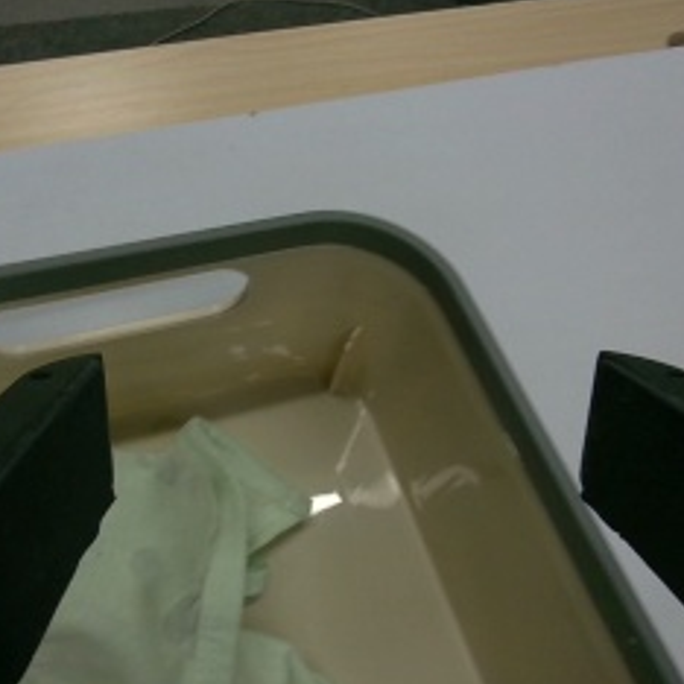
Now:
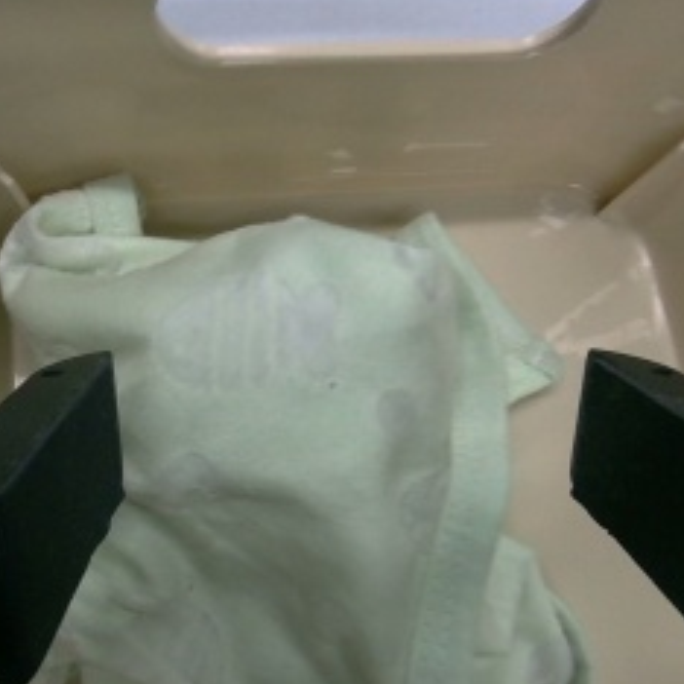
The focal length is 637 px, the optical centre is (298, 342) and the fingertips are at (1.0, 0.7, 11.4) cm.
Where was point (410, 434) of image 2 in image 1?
[159, 575]
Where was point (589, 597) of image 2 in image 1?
[355, 674]
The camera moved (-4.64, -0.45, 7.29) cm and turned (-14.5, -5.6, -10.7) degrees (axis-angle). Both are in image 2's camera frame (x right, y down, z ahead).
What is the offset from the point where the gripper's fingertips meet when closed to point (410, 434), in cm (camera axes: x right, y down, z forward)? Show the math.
Same point in image 1: (159, 575)
Lens distortion: small
Without the rotation = (159, 575) rotated by (14.5, 5.6, 10.7) degrees = (205, 381)
Parallax in x = 205 − 410 = -205 px
Pixels from centre = 205 − 298 = -93 px
Depth = (focal length × move right − pixels from centre × move ahead) ÷ parallax = (637 × (-4.64) − (-93) × 7.29) ÷ (-205) = (-2955.68 − (-677.97)) ÷ (-205) = -2277.71 ÷ (-205) = 11.1 cm
Right of the camera = (x − centre x) × depth ÷ focal length = (410 − 298) × 11.1 ÷ 637 = 2.0 cm
Down from the camera = (y − centre y) × depth ÷ focal length = (434 − 342) × 11.1 ÷ 637 = 1.6 cm
From the fingertips = (right, down, depth) − fingertips = (2.0, 1.6, 11.1) − (1.0, 0.7, 11.4) = (1.0, 0.9, -0.3) cm
Would the fingertips close on that exact spot? yes
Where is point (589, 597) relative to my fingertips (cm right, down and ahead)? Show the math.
Same point in image 1: (355, 674)
Lens distortion: small
Without the rotation = (355, 674) rotated by (14.5, 5.6, 10.7) degrees = (367, 502)
Parallax in x = 367 − 589 = -222 px
Pixels from centre = 367 − 298 = 69 px
Depth = (focal length × move right − pixels from centre × move ahead) ÷ parallax = (637 × (-4.64) − 69 × 7.29) ÷ (-222) = (-2955.68 − 503.01) ÷ (-222) = -3458.69 ÷ (-222) = 15.6 cm
Right of the camera = (x − centre x) × depth ÷ focal length = (589 − 298) × 15.6 ÷ 637 = 7.1 cm
Down from the camera = (y − centre y) × depth ÷ focal length = (597 − 342) × 15.6 ÷ 637 = 6.2 cm
From the fingertips = (right, down, depth) − fingertips = (7.1, 6.2, 15.6) − (1.0, 0.7, 11.4) = (6.1, 5.5, 4.2) cm
Would the fingertips close on that exact spot? no
